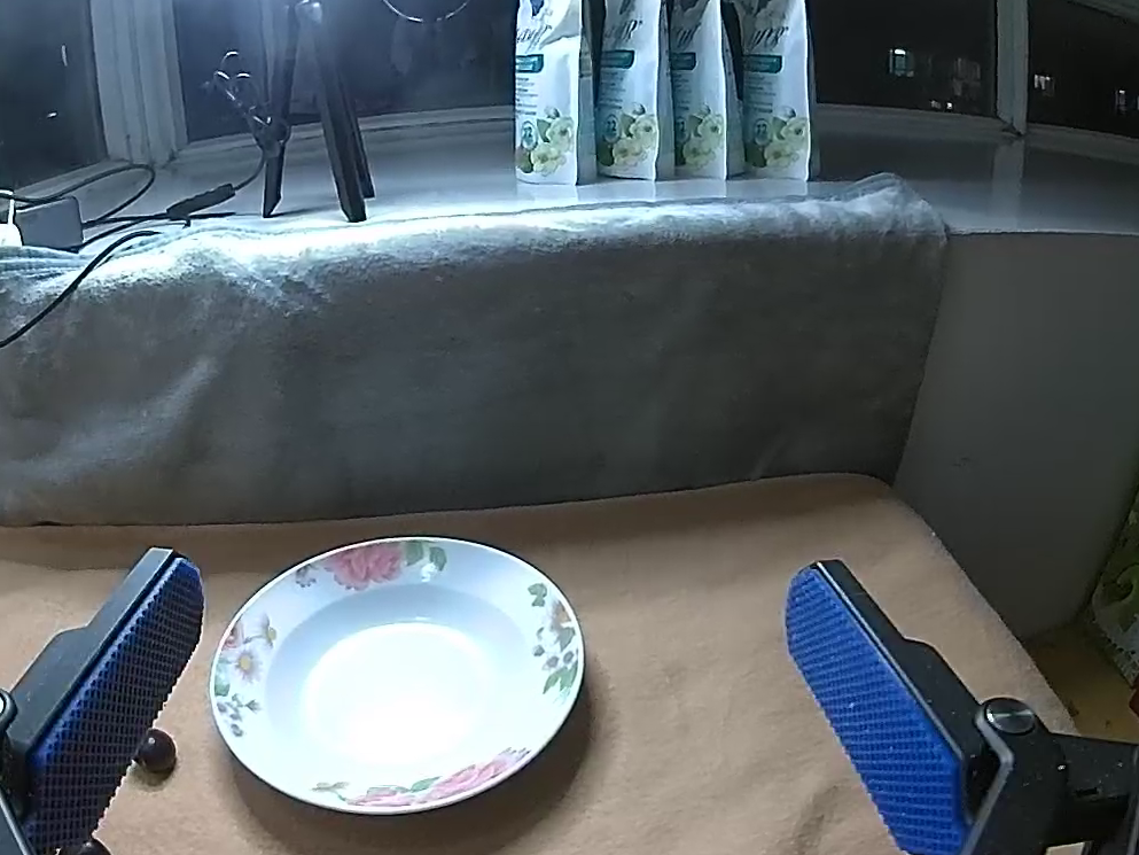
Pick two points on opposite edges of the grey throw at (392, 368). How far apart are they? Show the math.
Actual size ≈ 17.6 cm
Endpoints: (382, 222), (402, 510)
Apparent size = sqrt((402 - 382)^2 + (510 - 222)^2) = 289 px
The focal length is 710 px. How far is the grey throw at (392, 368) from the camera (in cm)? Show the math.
Distance = focal length * actual size / apparent size = 710 * 17.6 / 289 = 43.2 cm
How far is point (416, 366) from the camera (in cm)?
39.9
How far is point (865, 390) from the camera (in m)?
0.412
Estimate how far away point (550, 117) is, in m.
0.523
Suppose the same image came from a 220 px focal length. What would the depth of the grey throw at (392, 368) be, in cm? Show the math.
Distance = focal length * actual size / apparent size = 220 * 17.6 / 289 = 13.4 cm
